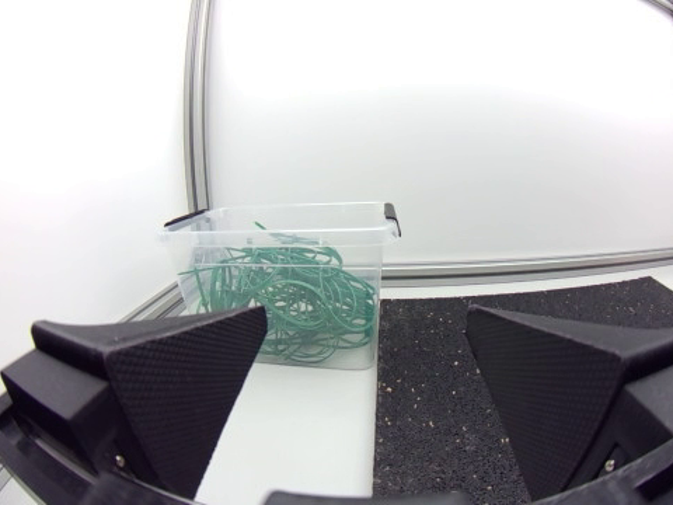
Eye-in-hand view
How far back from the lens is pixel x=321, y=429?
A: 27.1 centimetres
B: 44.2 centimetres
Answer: A
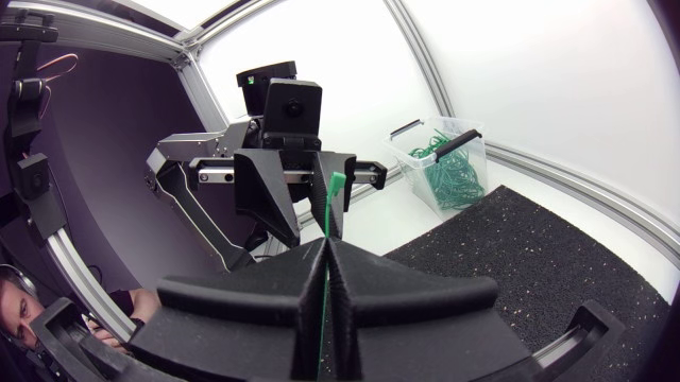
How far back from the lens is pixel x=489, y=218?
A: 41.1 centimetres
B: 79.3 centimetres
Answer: A
